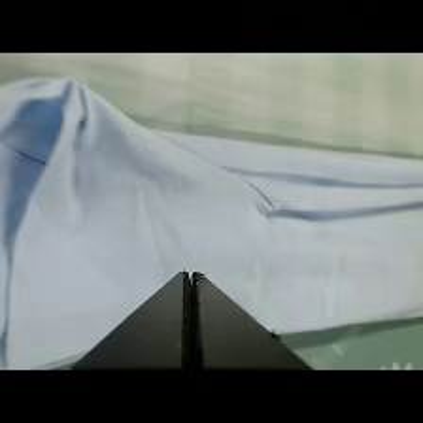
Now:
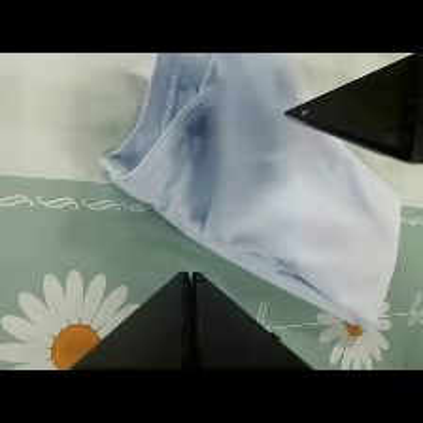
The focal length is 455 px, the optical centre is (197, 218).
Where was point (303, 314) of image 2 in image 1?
out of view
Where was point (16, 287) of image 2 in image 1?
out of view
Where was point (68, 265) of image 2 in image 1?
out of view
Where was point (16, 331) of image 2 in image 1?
out of view
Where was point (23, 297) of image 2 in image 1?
out of view
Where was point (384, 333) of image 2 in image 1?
out of view
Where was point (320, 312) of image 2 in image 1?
out of view
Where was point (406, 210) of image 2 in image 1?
out of view
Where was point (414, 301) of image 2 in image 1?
out of view
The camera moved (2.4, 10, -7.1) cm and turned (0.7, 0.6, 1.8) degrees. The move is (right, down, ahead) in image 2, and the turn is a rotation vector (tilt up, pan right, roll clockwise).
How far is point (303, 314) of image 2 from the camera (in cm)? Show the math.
Same point in image 1: out of view, so can't triangulate
Estimated depth ≈ 46.7 cm
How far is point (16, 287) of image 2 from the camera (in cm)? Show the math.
Same point in image 1: out of view, so can't triangulate
Estimated depth ≈ 33.1 cm
